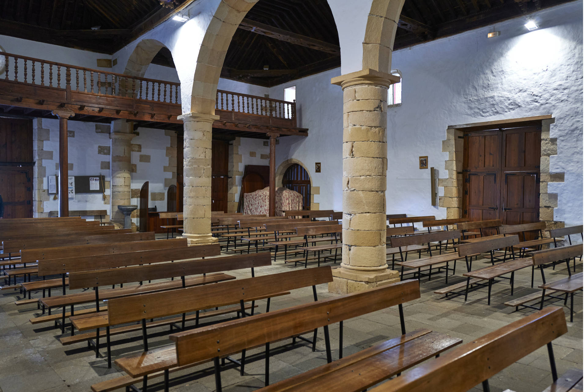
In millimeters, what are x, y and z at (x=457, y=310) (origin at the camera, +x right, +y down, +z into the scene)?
(1803, 1251, 4621)

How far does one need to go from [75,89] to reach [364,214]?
1121cm

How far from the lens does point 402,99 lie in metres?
12.1

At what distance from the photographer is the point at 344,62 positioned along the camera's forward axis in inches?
209

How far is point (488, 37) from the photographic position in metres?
10.1

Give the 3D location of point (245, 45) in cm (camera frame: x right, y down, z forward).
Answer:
(-169, -531, 1484)

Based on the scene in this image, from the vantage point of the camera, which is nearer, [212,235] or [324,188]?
[212,235]

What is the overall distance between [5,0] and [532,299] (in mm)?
14003

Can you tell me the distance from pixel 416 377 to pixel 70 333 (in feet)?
11.1

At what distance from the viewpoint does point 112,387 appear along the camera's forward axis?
8.13 feet

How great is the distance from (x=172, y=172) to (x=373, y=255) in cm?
1088

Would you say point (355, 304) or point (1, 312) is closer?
point (355, 304)

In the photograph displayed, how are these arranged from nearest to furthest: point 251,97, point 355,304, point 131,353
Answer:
point 355,304
point 131,353
point 251,97

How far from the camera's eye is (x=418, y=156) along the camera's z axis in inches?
461

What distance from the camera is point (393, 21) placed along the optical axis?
206 inches

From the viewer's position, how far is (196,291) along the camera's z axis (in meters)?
2.84

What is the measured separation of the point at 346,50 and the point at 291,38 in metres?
7.13

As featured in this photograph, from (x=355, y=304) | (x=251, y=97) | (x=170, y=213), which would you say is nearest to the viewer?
(x=355, y=304)

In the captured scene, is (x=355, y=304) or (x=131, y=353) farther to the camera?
(x=131, y=353)

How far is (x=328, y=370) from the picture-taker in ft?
7.27

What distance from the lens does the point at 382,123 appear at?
517cm

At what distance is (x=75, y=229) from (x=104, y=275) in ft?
14.6

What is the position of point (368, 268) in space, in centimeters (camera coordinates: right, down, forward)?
(91, 87, 506)
